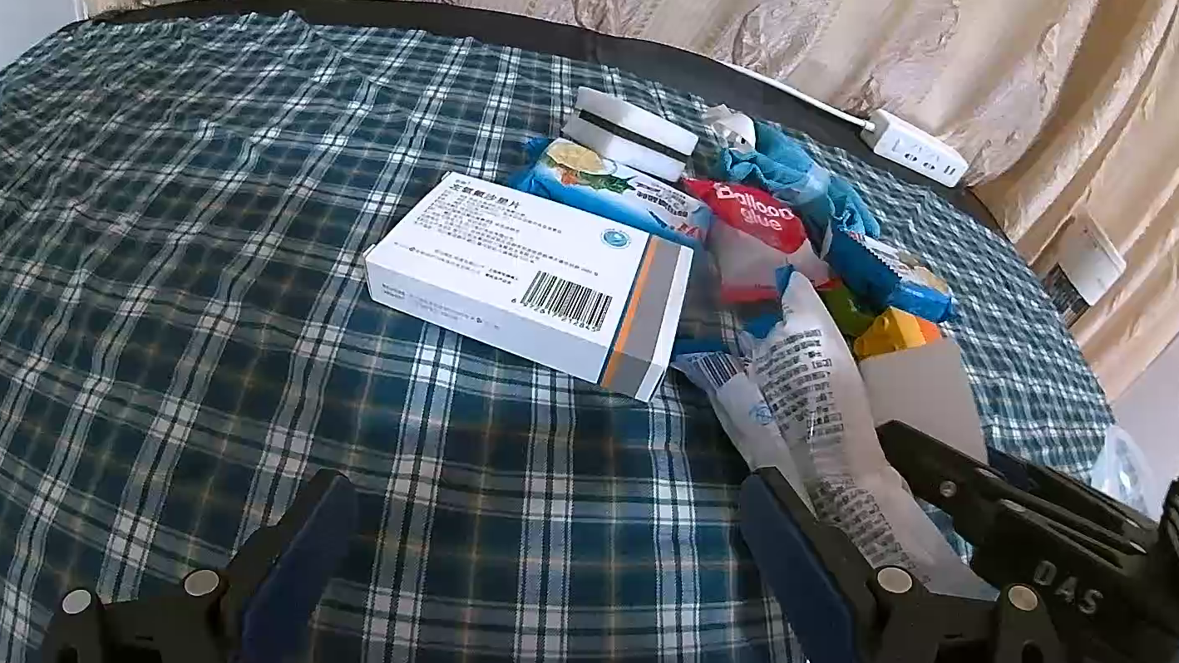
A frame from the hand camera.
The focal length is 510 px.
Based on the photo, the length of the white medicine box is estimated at 10 centimetres.
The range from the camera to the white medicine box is 16 centimetres.
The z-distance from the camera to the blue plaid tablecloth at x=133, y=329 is 13 centimetres.
